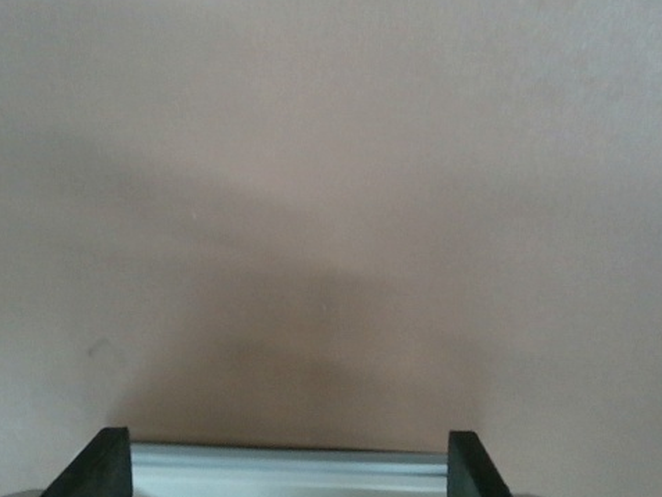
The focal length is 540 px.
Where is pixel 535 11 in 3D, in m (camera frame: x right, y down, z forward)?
(0.102, -0.118, 0.271)

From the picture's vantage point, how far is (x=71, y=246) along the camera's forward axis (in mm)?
329

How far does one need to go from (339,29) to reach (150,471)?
1.015 ft

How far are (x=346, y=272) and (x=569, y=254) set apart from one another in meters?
0.133

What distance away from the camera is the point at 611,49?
276 mm

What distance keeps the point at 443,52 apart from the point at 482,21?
2.3cm

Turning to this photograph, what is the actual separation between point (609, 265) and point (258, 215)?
8.29 inches

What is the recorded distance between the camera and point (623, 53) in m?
0.276

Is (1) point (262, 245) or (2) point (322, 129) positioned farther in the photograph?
(1) point (262, 245)

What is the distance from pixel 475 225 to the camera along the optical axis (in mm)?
314

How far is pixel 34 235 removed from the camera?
0.327 m

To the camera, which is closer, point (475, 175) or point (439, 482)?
point (475, 175)

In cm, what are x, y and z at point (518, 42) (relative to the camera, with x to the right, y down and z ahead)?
(9.6, -10.5, 27.7)

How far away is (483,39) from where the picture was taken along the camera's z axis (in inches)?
10.89

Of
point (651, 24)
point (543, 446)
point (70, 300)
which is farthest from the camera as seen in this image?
point (543, 446)

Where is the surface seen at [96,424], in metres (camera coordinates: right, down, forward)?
(-0.169, 0.126, 0.381)

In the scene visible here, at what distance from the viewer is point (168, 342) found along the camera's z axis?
0.352 metres

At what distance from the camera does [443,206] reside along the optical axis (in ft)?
1.019

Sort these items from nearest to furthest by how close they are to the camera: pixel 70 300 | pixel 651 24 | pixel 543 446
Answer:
1. pixel 651 24
2. pixel 70 300
3. pixel 543 446

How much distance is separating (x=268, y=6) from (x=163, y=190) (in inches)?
4.65

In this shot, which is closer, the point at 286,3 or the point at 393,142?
the point at 286,3

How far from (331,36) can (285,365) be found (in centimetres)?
20.5

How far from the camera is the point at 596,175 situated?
0.301 metres
